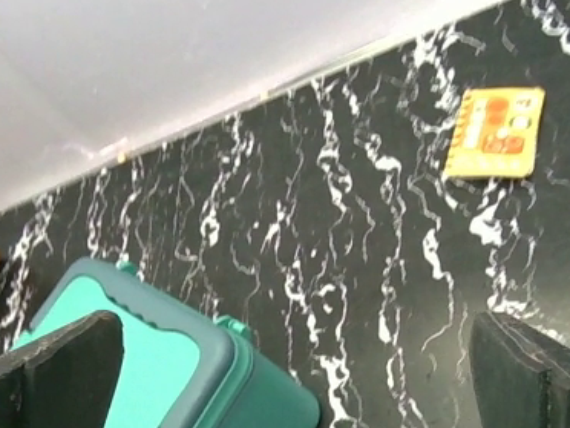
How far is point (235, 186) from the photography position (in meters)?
0.72

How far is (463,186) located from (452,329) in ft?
0.48

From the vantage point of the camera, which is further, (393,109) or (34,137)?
(34,137)

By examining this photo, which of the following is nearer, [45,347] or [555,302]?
[45,347]

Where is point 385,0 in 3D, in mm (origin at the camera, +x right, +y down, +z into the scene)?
(120, -252, 726)

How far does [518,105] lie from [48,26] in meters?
0.55

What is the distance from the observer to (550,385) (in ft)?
0.31

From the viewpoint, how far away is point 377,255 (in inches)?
22.54

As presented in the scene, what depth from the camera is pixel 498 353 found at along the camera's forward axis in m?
0.12

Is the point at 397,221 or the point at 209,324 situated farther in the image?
the point at 397,221

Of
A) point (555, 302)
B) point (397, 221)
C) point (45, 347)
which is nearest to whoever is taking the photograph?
point (45, 347)

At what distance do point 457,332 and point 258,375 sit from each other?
0.584ft

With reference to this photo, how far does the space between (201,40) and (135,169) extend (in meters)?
0.20

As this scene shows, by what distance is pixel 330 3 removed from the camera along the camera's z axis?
2.393 feet

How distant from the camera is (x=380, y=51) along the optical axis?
2.408 feet

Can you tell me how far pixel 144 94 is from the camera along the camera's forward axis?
32.53 inches

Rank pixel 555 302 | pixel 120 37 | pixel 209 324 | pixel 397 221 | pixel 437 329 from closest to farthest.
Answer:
pixel 209 324
pixel 555 302
pixel 437 329
pixel 397 221
pixel 120 37

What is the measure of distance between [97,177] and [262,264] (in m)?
0.36

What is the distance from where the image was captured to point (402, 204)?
59.2cm

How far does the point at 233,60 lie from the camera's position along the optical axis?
787mm

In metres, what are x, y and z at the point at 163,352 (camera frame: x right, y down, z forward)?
(-0.085, 0.097, 0.425)

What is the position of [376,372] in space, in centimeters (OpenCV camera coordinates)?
(7.8, 13.6, 50.6)

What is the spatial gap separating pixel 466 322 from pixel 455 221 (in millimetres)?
103
